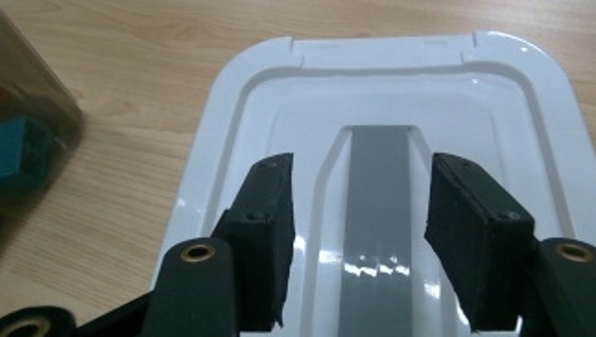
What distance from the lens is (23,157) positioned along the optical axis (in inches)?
7.52

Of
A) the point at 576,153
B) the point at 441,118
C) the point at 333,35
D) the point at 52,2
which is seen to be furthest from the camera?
the point at 52,2

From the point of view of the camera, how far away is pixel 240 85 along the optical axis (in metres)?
0.20

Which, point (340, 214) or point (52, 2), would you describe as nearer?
point (340, 214)

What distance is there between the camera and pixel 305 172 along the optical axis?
0.599 ft

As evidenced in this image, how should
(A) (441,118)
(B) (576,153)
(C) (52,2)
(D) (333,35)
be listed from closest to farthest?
(B) (576,153)
(A) (441,118)
(D) (333,35)
(C) (52,2)

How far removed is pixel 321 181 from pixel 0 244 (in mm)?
149

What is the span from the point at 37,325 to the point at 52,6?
0.959ft

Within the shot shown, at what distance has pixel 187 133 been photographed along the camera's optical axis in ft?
0.68

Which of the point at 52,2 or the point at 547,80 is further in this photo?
the point at 52,2

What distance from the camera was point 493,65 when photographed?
19.1 centimetres

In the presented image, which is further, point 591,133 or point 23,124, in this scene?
point 23,124

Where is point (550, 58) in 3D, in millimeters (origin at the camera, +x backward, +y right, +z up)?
(-182, 122, 53)

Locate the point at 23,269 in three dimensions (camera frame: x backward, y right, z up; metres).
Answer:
(-0.185, -0.120, -0.044)

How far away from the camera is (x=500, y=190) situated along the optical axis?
78 mm

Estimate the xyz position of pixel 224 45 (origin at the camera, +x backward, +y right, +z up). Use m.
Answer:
(-0.235, -0.042, 0.072)

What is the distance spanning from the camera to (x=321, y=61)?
0.21m

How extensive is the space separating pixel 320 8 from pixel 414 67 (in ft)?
0.24

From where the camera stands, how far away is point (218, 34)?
0.24m

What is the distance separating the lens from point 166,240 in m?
0.17

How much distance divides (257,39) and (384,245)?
0.464 ft

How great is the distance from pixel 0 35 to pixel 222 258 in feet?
0.53
